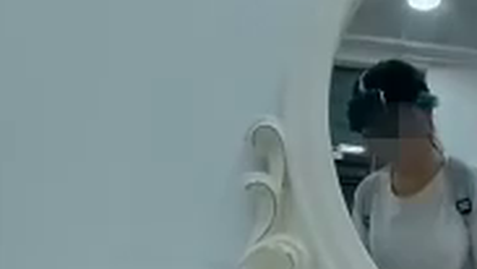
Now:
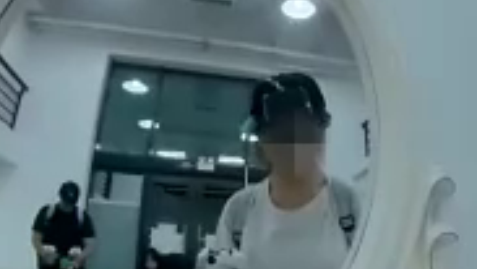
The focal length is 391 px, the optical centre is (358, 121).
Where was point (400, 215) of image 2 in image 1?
out of view
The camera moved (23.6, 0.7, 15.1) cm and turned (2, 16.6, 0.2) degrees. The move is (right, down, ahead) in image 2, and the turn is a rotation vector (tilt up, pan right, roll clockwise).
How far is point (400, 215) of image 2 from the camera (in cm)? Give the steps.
In image 1: out of view, so can't triangulate
Depth by eye ≈ 40.3 cm
